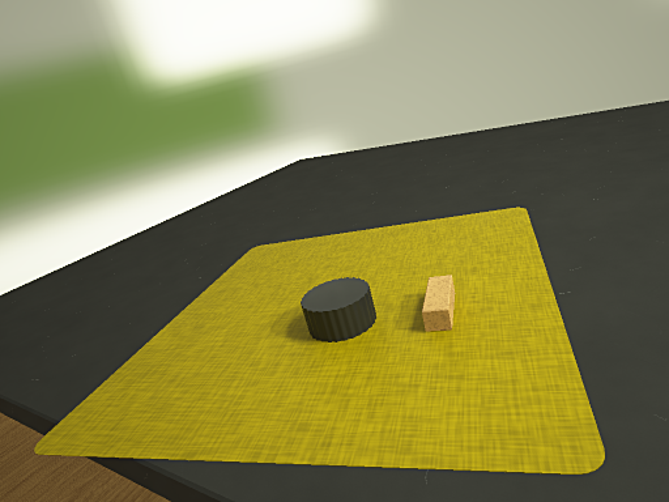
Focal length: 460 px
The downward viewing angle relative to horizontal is 19°.
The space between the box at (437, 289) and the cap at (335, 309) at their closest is 4.3cm.
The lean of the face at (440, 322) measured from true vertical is 0°.
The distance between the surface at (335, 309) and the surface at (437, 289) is 8.2cm.
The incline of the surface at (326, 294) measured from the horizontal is 0°.
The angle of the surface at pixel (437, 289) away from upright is 90°.
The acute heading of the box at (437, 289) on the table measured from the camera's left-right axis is 74°.
